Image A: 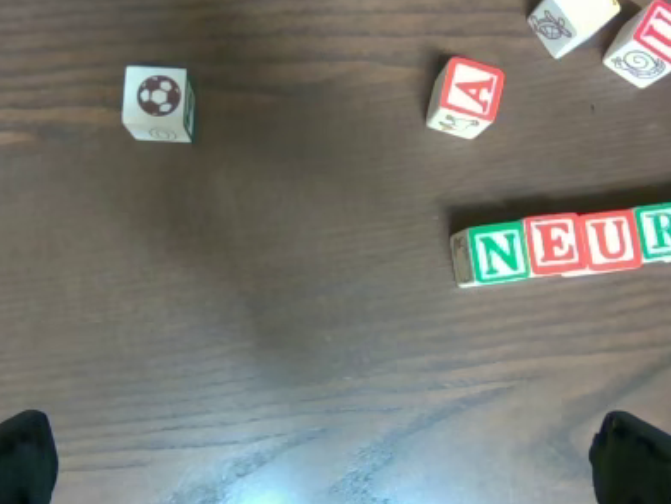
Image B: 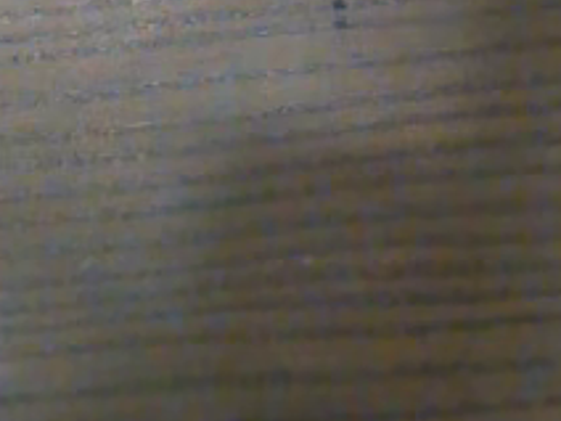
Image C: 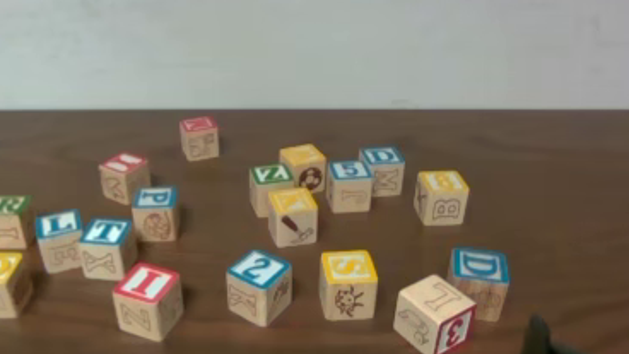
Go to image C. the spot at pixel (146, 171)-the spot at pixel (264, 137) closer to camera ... the spot at pixel (146, 171)
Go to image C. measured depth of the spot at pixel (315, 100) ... 24.4 inches
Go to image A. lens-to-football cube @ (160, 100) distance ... 10.7 inches
